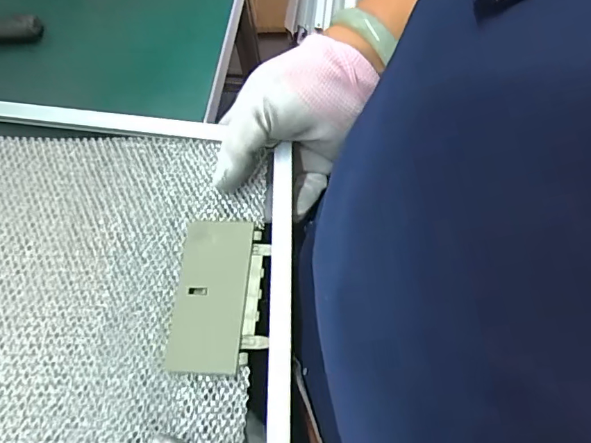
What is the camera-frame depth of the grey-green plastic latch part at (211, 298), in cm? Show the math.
Edge pixels: (220, 221), (215, 375)
Actual size parallel to the image plane ≈ 8.9 cm
Size in pixels = sqrt((220 - 215)^2 + (375 - 221)^2) = 154 px
Focal length ≈ 490 px
Depth = focal length * actual size / size in pixels = 490 * 8.9 / 154 = 28.3 cm
